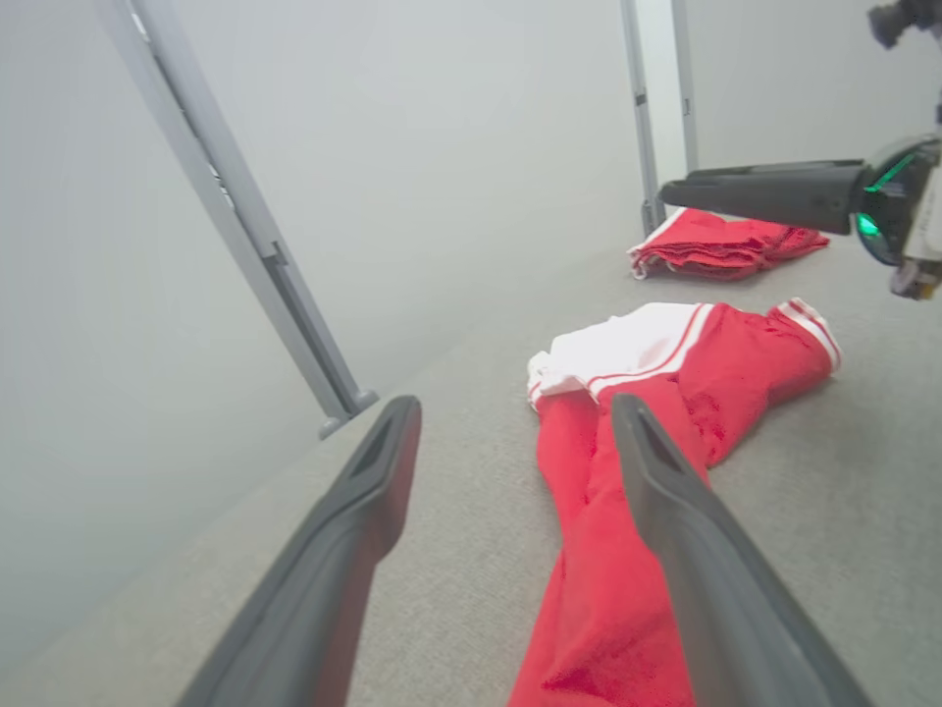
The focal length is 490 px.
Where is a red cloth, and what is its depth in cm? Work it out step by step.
Location: (708, 246)
Edges: (643, 242), (824, 246)
Apparent size = √((824 − 643)² + (246 − 242)²) = 181 px
Physical size ≈ 19.0 cm
Depth = focal length × physical size ÷ apparent size = 490 × 19.0 ÷ 181 = 51.4 cm
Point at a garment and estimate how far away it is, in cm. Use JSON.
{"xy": [708, 359], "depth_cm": 33.2}
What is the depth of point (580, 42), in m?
1.01
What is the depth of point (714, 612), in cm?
6.1
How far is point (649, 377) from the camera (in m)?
0.33
